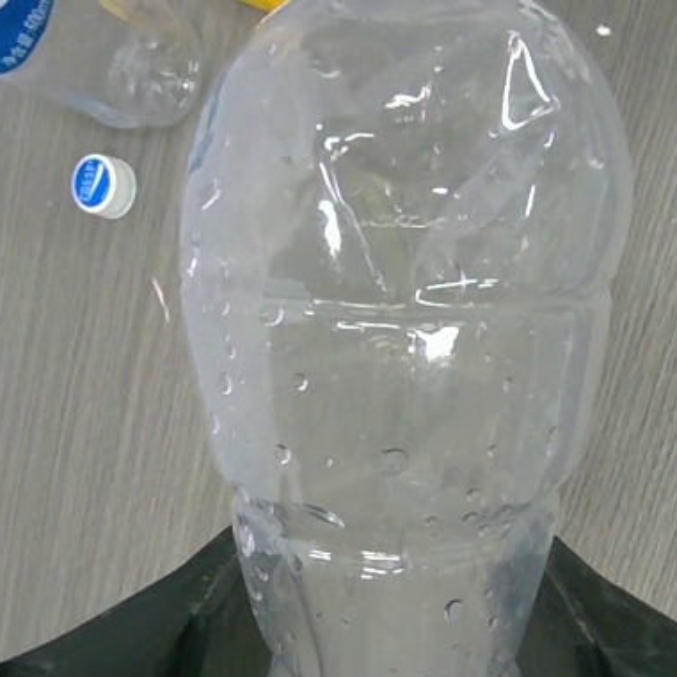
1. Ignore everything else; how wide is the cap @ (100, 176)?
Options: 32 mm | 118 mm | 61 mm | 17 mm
32 mm
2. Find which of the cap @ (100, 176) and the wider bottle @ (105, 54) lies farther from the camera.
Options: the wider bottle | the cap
the cap
